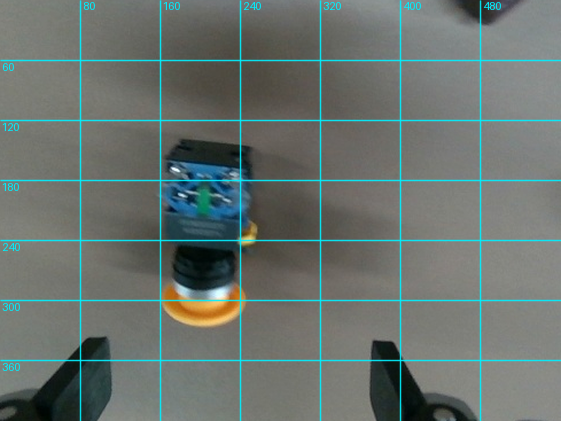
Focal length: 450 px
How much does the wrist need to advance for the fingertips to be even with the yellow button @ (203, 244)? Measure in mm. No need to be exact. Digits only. 29
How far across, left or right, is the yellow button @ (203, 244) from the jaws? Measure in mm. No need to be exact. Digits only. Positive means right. -19
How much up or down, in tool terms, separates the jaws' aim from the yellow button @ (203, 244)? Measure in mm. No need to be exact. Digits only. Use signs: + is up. 33
